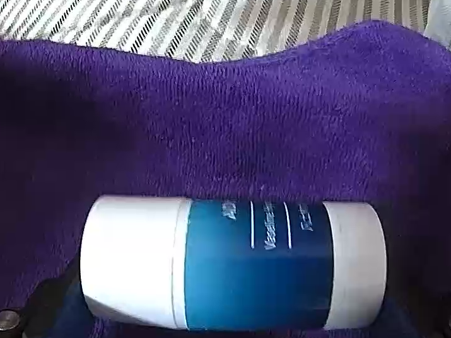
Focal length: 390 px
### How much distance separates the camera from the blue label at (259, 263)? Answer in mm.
84 mm.

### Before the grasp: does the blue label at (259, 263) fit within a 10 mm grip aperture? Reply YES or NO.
NO.

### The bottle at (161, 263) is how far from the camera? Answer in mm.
84 mm.

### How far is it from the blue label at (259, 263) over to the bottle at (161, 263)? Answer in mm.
22 mm.

